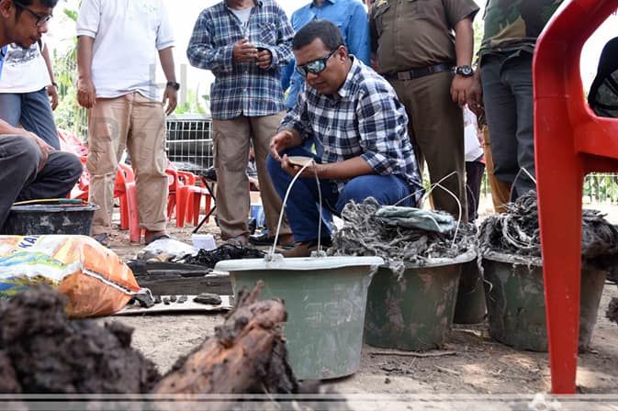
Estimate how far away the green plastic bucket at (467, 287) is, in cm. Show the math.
Edges: (476, 258), (467, 324)
Actual span ≈ 27.6 cm
Span in pixels = sqrt((476 - 467)^2 + (324 - 258)^2) = 67 px
Focal length ≈ 650 px
Distance = focal length * actual span / span in pixels = 650 * 27.6 / 67 = 267.8 cm
